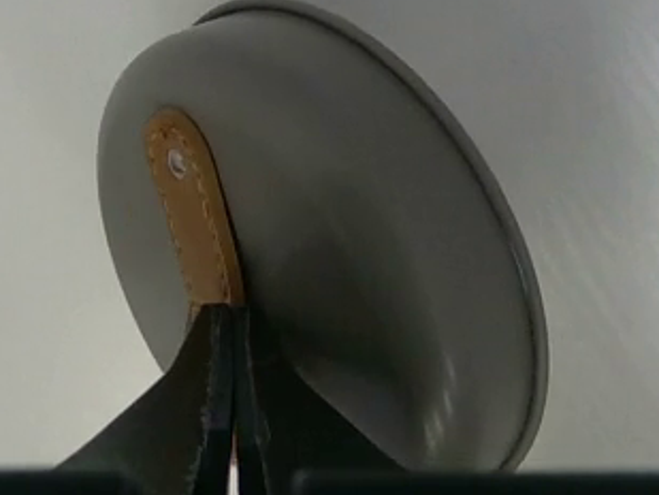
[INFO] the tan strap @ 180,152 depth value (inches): 5.4
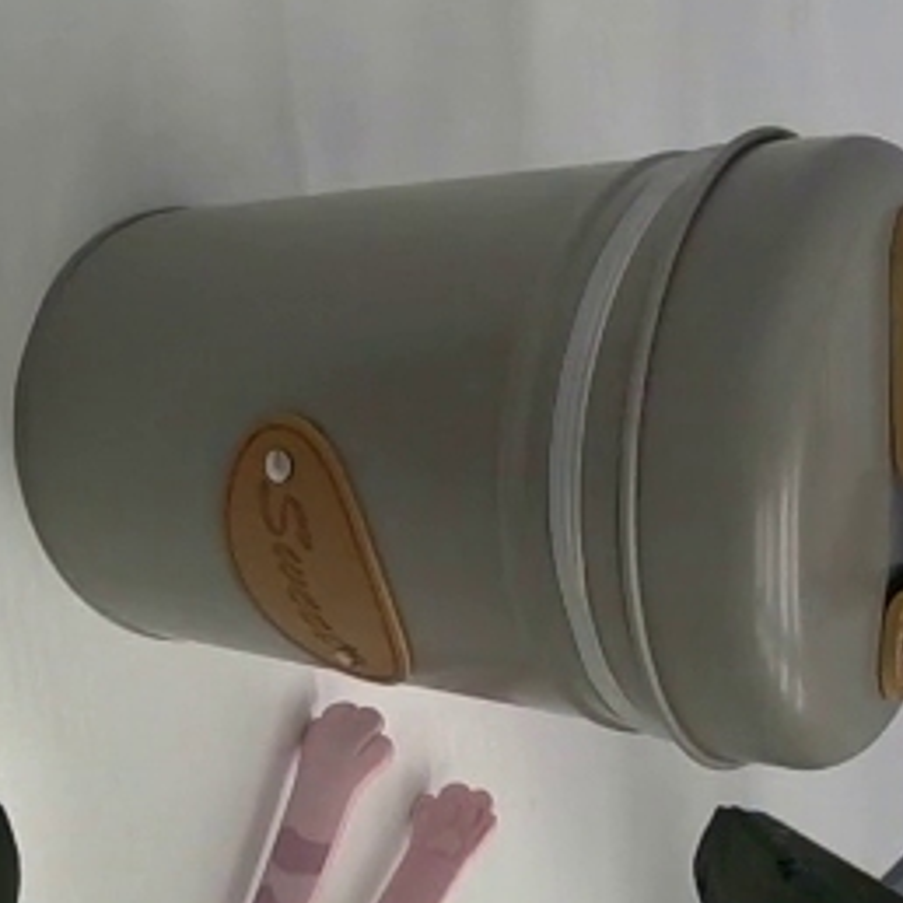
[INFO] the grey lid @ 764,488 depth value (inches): 7.7
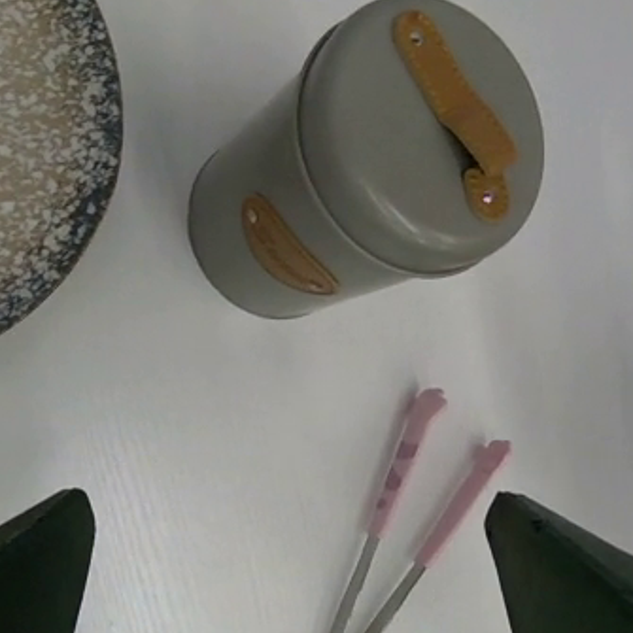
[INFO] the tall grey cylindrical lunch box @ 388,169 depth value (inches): 10.6
